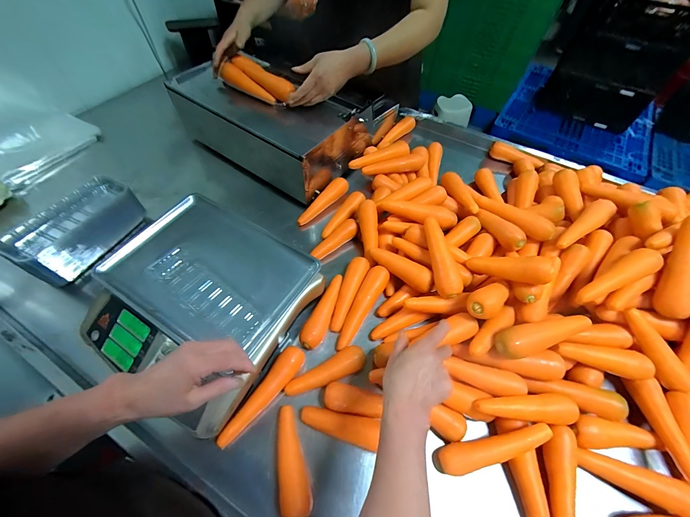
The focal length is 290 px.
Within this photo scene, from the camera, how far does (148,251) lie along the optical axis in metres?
0.535

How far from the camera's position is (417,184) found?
73.7cm

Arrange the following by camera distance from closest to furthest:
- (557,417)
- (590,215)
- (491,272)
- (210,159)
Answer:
(557,417), (491,272), (590,215), (210,159)

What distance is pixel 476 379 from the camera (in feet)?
1.594

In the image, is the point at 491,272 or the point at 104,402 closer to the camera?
the point at 104,402

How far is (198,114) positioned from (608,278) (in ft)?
3.184

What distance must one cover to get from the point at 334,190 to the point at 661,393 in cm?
75.2

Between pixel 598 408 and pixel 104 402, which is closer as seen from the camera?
pixel 104 402

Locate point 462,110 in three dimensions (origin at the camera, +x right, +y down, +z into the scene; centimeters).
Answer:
(95.7, -120.9, 237.0)

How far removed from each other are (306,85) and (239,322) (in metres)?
0.533

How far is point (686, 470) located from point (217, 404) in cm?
71.7

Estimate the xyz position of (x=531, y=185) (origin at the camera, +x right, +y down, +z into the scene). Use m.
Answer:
(0.487, -0.192, 0.758)

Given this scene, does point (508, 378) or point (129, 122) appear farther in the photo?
point (129, 122)

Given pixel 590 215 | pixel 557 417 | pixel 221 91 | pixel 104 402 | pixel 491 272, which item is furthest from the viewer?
pixel 221 91

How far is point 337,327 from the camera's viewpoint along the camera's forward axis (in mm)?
580

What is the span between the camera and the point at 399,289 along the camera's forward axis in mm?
621

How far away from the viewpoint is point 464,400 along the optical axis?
1.546ft

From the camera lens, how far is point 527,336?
0.482 metres

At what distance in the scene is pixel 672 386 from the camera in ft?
1.619

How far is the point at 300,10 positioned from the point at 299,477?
5.697ft

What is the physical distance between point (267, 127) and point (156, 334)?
0.567m

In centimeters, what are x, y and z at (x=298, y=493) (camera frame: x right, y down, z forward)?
(-6.9, 34.7, 42.7)

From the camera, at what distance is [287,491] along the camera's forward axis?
16.91 inches
